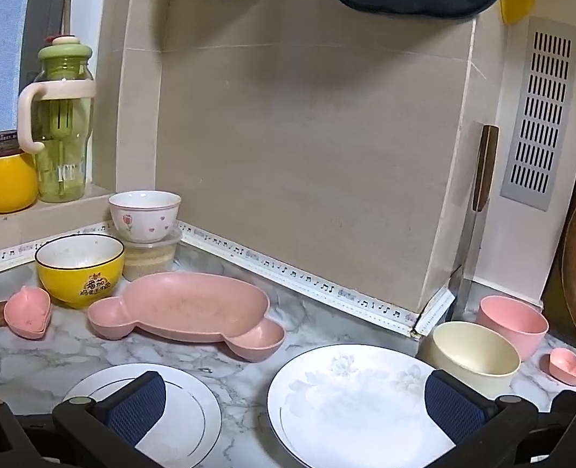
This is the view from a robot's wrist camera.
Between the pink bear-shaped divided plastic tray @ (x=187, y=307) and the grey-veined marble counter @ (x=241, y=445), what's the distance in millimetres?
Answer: Approx. 245 millimeters
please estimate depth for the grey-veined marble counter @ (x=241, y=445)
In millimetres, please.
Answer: Approx. 319 millimeters
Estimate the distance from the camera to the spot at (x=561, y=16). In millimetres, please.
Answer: Approx. 440 millimeters
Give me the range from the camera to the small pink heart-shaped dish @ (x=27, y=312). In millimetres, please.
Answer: Approx. 422 millimeters
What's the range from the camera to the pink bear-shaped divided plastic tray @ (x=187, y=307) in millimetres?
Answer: Approx. 528 millimeters
